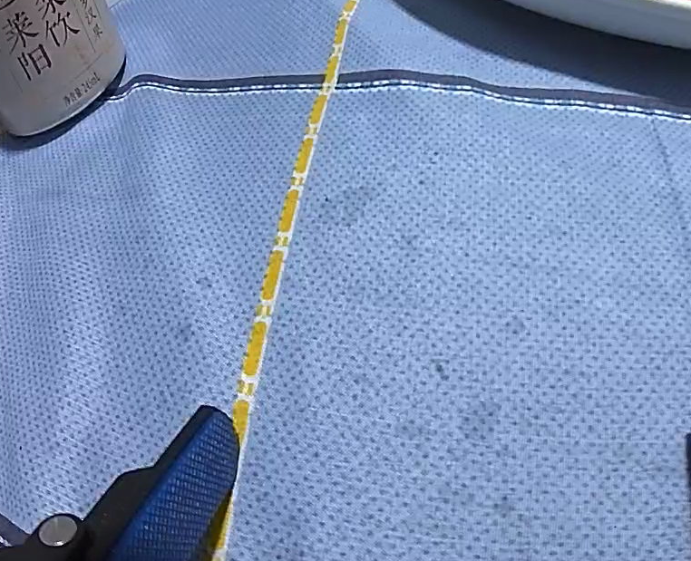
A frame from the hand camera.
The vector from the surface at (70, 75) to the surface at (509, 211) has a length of 17.2 cm.
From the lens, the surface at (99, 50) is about 19.8 cm away.
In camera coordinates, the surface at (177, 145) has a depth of 18.1 cm.
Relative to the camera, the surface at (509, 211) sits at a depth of 14.1 cm.
